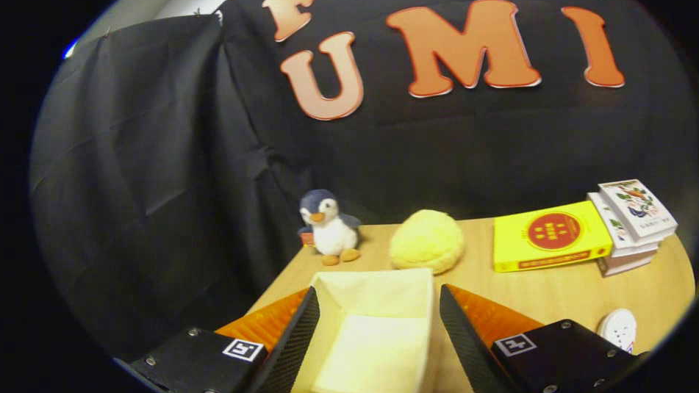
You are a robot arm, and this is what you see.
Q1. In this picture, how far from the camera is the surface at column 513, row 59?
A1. 0.391 meters.

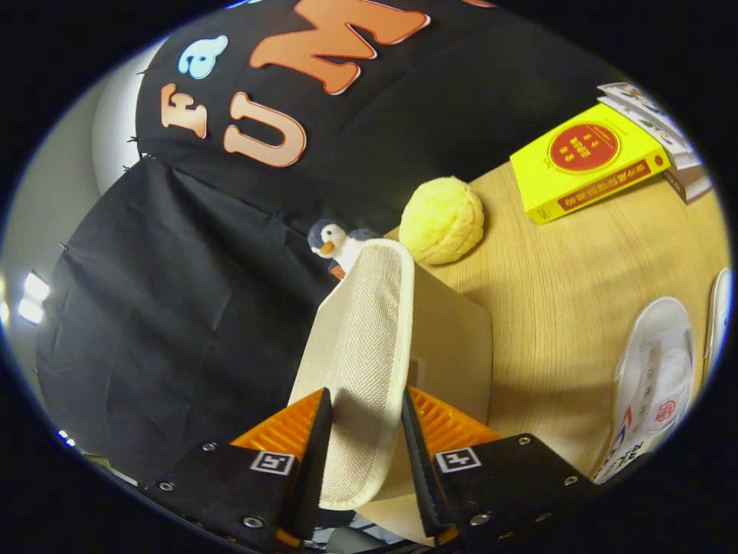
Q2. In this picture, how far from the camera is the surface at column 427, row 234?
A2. 0.386 meters.

